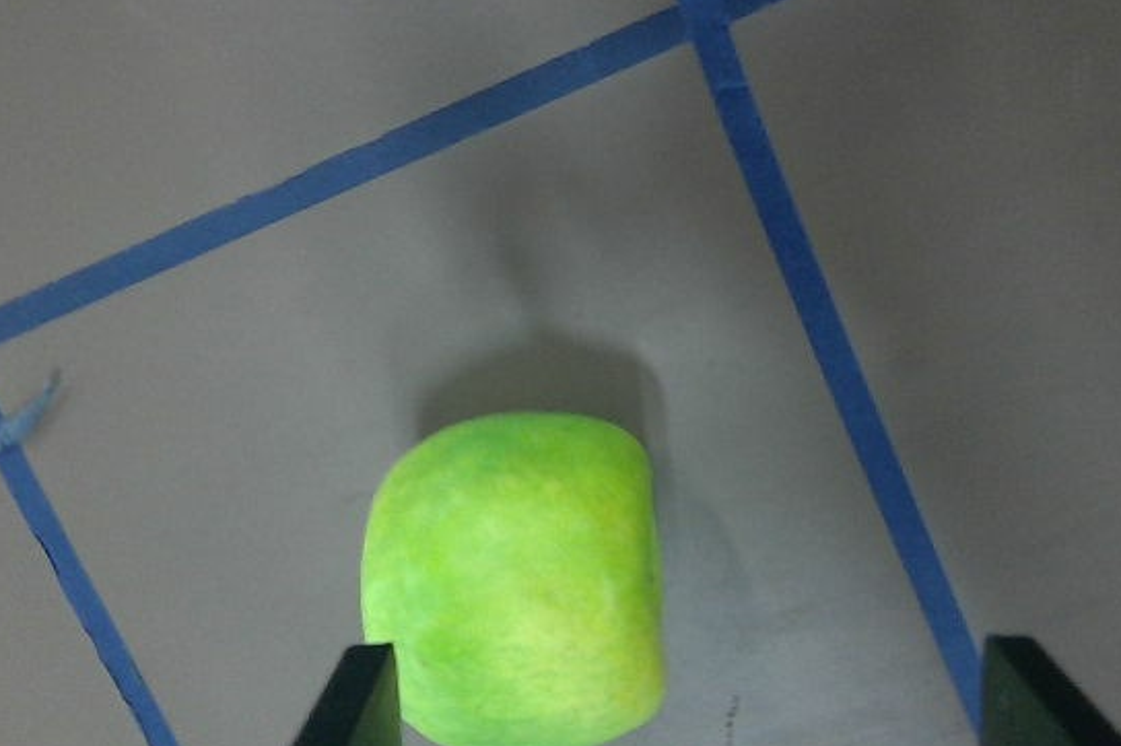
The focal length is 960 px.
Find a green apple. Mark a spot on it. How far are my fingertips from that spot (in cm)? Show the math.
Where the fingertips would meet: at (683, 659), depth ≈ 16.0 cm
Green apple: at (510, 559), depth ≈ 20.6 cm
Ahead = object depth - fingertip depth = 20.6 - 16.0 = 4.6 cm
Right of the fingertips ≈ -3.4 cm
Down from the fingertips ≈ -0.5 cm
Straight-line distance = √(ahead² + right² + down²) = √(4.6² + (-3.4)² + (-0.5)²) = 5.7 cm
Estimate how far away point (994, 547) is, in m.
0.267
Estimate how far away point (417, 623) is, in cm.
20.7
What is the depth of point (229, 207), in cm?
26.4
